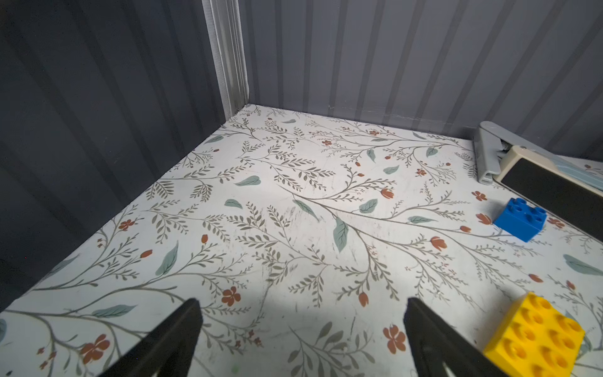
Query: If a radar at the camera scanned the scene, which of the blue brick at <522, 219> or the yellow brick at <532, 347> would give the longer echo delay?
Result: the blue brick
Query: To get the yellow brick at <532, 347> out of the picture by the longest sideways route, do I slide it right or left?
Result: left
